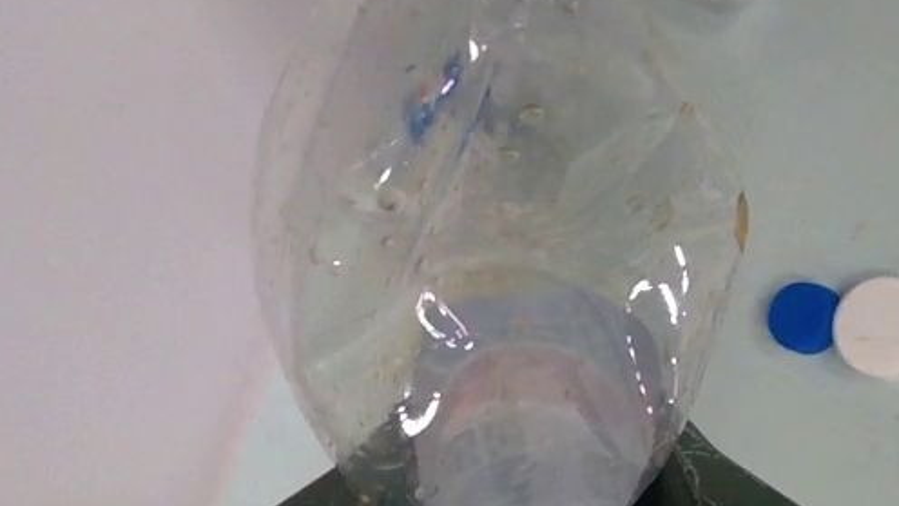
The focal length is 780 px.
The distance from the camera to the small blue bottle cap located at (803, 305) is 327 mm.
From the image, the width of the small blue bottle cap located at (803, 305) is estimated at 26 mm.
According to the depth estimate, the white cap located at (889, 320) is 297 mm from the camera.
